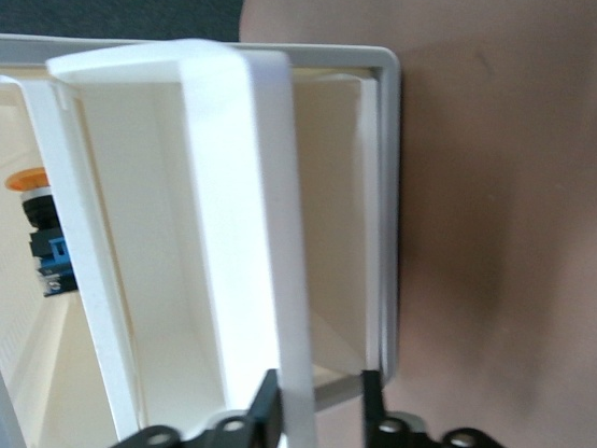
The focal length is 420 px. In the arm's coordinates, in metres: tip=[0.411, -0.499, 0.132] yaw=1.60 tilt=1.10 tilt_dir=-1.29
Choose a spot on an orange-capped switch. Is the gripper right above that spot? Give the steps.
Orange-capped switch: pixel (41, 228)
Going straight down, the gripper lands at: (552, 324)
Offset right in the picture ≈ -0.191 m
Offset up in the picture ≈ 0.046 m
Picture right, in the arm's axes = (cos(yaw), sin(yaw)) = (cos(1.60), sin(1.60)) = (-0.029, 1.000)
Picture up, in the arm's axes = (-sin(yaw), cos(yaw)) = (-1.000, -0.029)
Move = offset right × picture right + offset up × picture up = -0.191 × (-0.029, 1.000) + 0.046 × (-1.000, -0.029) = (-0.040, -0.192) m
New position = tip + move = (0.411, -0.499) + (-0.040, -0.192) = (0.371, -0.691) m
Length of the move = √((-0.040)² + (-0.192)²) = 0.196 m
Lined up (within 0.02 m)? 0.196 ≥ 0.02, so no
